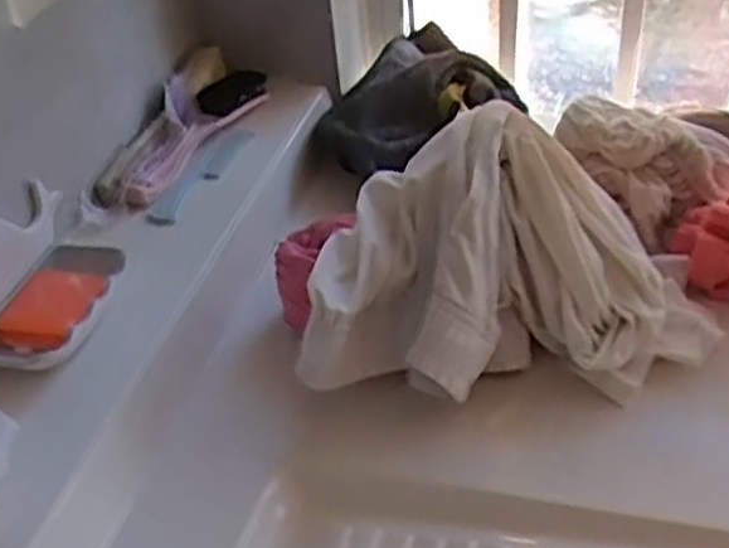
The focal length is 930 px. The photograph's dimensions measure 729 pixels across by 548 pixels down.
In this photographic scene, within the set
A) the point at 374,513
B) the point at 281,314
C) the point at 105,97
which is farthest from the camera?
the point at 105,97

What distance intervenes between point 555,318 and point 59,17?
0.468 meters

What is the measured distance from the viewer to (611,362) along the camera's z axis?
624mm

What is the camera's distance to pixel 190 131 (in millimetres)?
861

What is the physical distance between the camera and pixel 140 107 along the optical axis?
0.845 meters

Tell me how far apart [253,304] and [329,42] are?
1.107 ft

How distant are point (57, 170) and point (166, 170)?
0.098 m

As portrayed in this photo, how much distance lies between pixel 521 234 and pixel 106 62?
1.337 ft

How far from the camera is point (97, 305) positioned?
664mm

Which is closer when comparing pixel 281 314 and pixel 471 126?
pixel 471 126

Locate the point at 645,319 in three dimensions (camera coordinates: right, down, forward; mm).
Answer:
(194, 31, 633)

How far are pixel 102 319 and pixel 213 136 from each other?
25.9 cm

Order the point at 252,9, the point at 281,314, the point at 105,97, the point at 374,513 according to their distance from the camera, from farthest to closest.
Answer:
the point at 252,9
the point at 105,97
the point at 281,314
the point at 374,513

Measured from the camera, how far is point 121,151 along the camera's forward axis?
822 mm

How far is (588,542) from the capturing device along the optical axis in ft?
1.848

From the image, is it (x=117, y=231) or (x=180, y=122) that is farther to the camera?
(x=180, y=122)

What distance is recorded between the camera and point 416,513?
1.928 feet

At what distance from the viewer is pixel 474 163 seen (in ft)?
2.034

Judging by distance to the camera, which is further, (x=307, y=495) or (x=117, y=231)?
(x=117, y=231)

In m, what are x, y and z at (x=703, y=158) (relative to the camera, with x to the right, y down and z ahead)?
(0.277, -0.095, 0.752)

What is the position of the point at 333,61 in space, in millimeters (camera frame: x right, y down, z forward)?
(-31, -213, 953)

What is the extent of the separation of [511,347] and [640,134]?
0.711 feet

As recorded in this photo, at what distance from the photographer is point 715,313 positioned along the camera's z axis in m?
0.705
